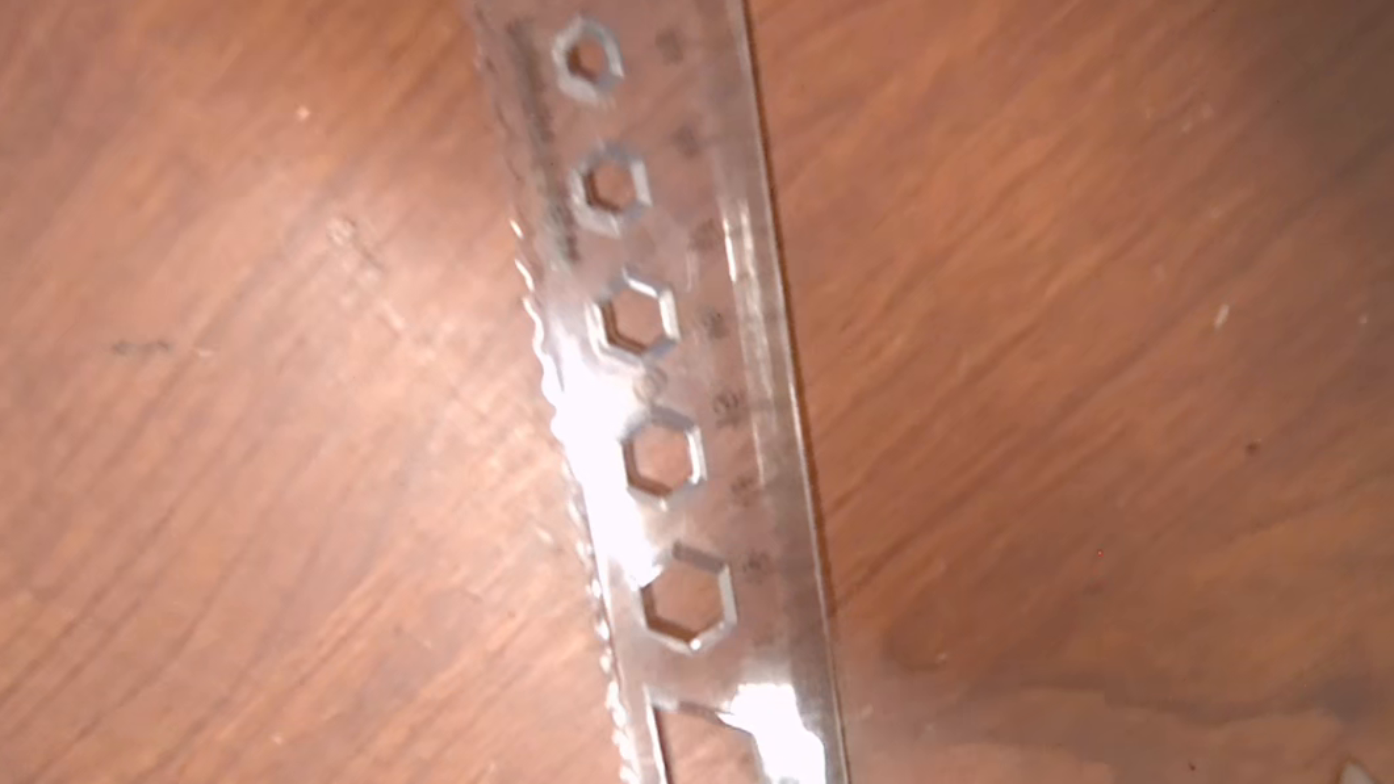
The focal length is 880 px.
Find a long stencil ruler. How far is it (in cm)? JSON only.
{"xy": [612, 25], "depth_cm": 10.1}
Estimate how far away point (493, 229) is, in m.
0.108
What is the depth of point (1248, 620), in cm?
11.5
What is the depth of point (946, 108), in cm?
10.2
